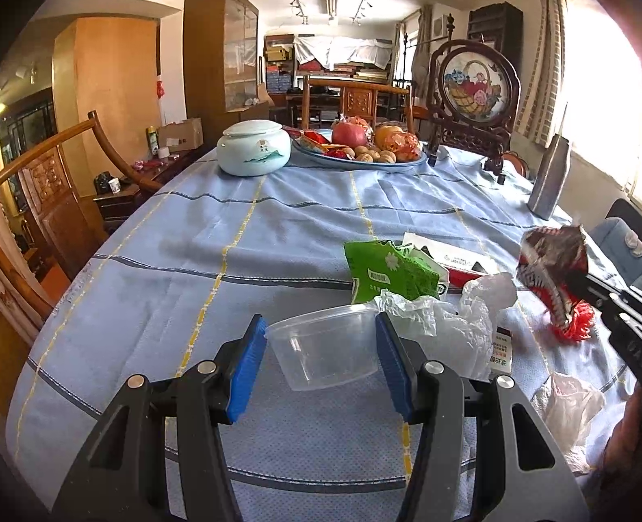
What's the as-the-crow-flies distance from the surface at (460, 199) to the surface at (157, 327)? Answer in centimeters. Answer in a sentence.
I get 46.9 cm.
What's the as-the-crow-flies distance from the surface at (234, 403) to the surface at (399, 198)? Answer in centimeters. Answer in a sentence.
I get 35.7 cm.
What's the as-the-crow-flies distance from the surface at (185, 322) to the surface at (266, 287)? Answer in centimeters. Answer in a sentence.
I get 7.8 cm.
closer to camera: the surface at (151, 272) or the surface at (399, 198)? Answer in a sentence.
That would be the surface at (151, 272).
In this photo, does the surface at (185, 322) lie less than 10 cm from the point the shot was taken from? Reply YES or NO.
NO
